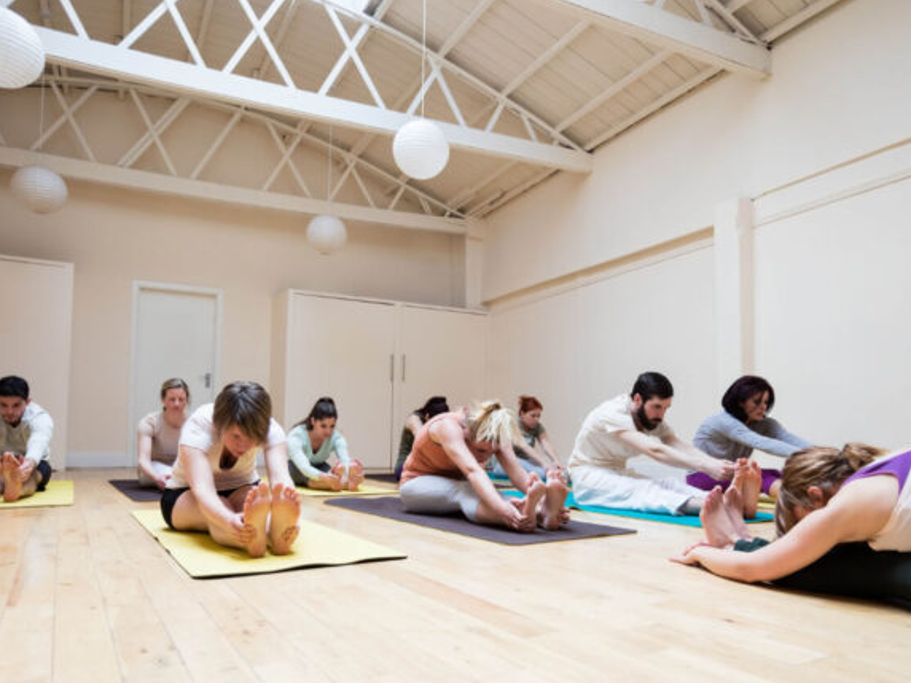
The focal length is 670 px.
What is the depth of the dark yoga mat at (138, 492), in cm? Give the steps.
Edge pixels: (108, 482), (159, 498)
Actual size ≈ 36.8 cm
Apparent size = √((159 − 108)² + (498 − 482)²) = 53 px
Depth = focal length × actual size / apparent size = 670 × 36.8 / 53 = 465.2 cm
